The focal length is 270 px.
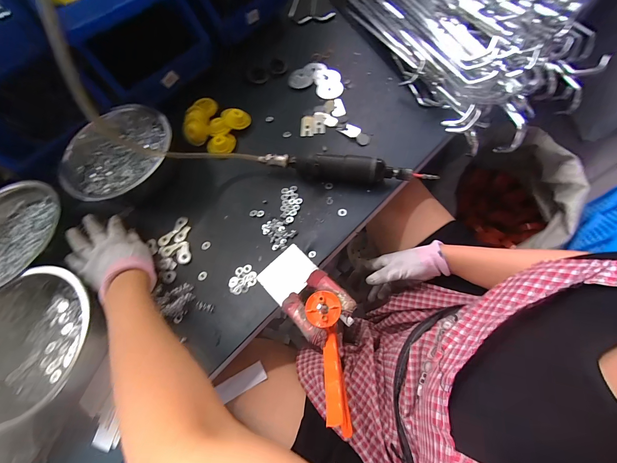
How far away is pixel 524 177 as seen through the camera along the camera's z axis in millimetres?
791

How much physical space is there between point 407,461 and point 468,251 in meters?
0.294

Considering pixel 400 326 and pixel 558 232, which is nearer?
pixel 400 326

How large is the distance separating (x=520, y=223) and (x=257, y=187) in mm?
786

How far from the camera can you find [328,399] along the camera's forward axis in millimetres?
278

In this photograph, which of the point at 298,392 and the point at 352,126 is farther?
the point at 352,126

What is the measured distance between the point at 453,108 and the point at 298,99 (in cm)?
28.1

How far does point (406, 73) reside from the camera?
0.504 m

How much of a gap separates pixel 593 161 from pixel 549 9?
831 millimetres

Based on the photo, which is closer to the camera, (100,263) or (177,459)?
(177,459)

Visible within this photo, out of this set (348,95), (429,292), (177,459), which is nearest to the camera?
(177,459)

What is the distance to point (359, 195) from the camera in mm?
442

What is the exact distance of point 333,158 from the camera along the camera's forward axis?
42.7 cm

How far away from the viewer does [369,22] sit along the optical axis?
57.9cm

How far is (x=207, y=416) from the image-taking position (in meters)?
0.229

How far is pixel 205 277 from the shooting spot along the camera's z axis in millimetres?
418

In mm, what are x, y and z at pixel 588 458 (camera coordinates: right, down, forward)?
(161, 131, 157)

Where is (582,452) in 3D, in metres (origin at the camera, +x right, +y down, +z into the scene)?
(0.160, 0.129, 0.160)

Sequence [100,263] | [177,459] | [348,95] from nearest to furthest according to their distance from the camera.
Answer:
[177,459]
[100,263]
[348,95]

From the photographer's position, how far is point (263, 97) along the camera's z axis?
21.85 inches

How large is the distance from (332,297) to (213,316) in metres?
0.178

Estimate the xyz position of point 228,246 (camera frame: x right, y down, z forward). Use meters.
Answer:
(-0.128, 0.025, 0.438)

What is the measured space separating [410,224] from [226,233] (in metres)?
0.330
